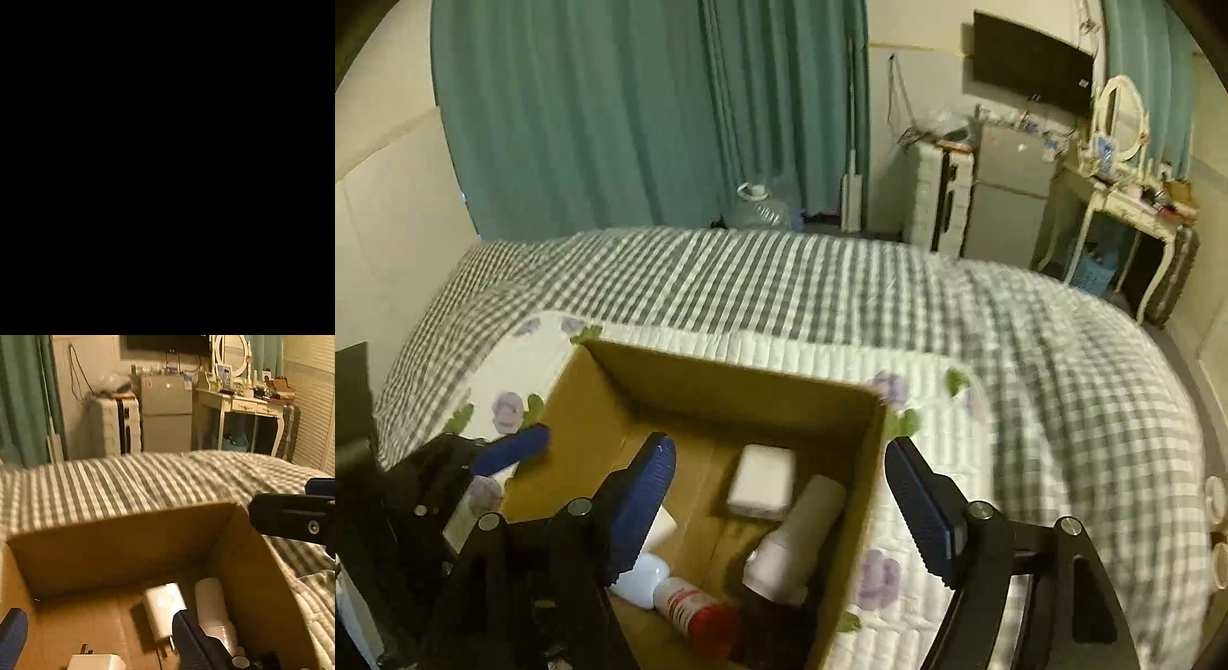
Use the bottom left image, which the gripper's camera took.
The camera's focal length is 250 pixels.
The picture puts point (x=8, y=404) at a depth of 5 feet.
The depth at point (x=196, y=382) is 7 feet.
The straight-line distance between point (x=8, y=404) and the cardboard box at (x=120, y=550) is 7 feet.
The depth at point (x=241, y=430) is 8 feet.
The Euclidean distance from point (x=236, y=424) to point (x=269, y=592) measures 8 feet.
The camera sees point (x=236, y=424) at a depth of 8 feet.
